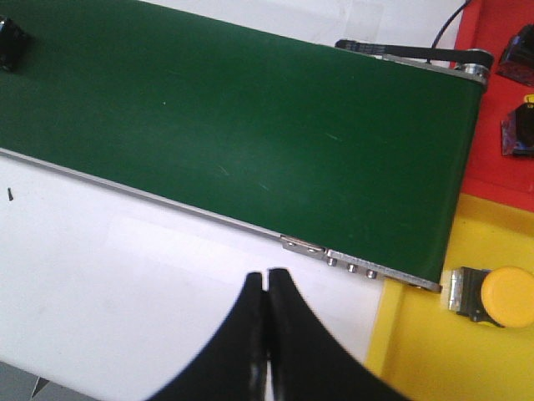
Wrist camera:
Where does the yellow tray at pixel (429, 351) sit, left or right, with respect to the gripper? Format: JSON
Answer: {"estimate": "right"}
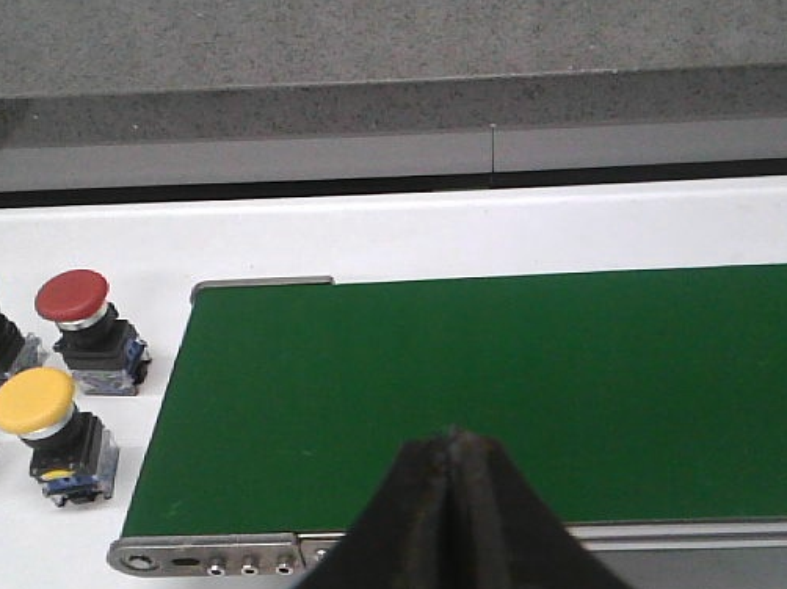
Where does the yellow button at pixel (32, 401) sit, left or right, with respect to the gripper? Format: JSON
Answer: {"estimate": "left"}
